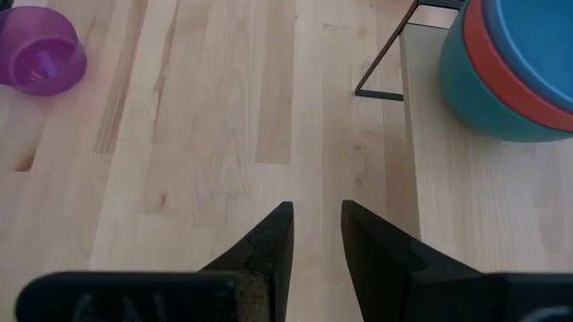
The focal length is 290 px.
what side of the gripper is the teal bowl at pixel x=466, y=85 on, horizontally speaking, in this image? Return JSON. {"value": "right"}
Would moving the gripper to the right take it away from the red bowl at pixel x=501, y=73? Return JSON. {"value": false}
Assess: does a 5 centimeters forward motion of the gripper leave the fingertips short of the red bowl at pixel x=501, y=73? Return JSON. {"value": true}
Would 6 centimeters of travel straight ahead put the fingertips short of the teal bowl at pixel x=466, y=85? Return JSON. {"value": true}
